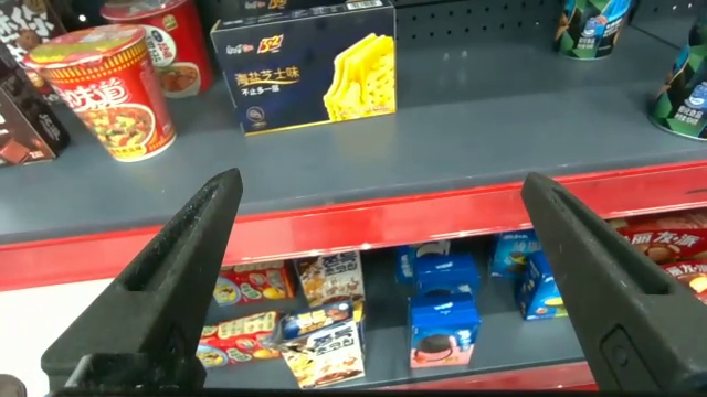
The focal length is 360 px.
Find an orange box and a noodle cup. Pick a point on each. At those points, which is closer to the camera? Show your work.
Orange box: pixel (232, 340), depth ~ 48.9 cm
Noodle cup: pixel (94, 64), depth ~ 26.9 cm
Depths: 26.9 < 48.9
Closer to the camera: noodle cup
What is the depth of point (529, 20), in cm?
48.2
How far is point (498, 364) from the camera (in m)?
0.558
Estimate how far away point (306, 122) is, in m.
0.351
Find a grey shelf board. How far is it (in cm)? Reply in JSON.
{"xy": [512, 110], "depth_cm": 35.6}
